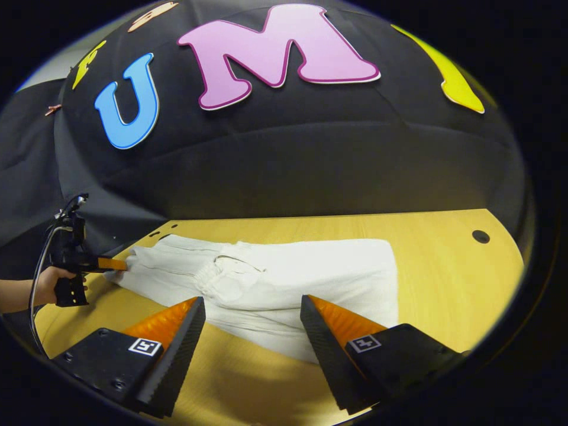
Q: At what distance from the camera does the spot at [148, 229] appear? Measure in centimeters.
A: 65 cm
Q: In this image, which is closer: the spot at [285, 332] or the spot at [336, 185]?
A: the spot at [285, 332]
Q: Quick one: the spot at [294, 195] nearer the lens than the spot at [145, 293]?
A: no
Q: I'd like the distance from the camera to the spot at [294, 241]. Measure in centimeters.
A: 39 cm
